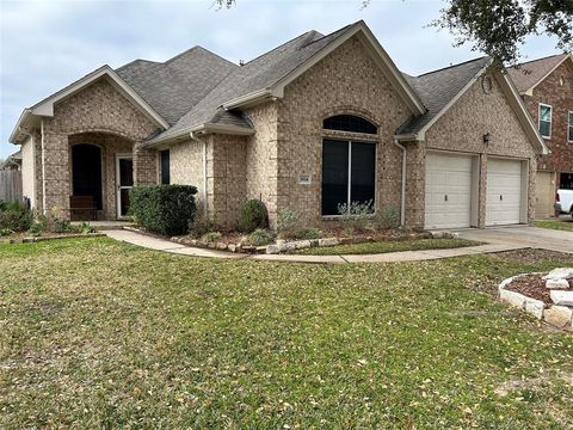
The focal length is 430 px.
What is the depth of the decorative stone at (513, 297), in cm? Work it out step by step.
Edges: (497, 292), (525, 302)
Actual span ≈ 39.3 cm
Apparent span = √((525 − 497)² + (302 − 292)²) = 30 px
Depth = focal length × actual span ÷ apparent span = 430 × 39.3 ÷ 30 = 563.3 cm
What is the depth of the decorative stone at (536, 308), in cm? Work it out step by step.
Edges: (524, 304), (544, 310)
Actual span ≈ 25.2 cm
Apparent span = √((544 − 524)² + (310 − 304)²) = 21 px
Depth = focal length × actual span ÷ apparent span = 430 × 25.2 ÷ 21 = 516.0 cm
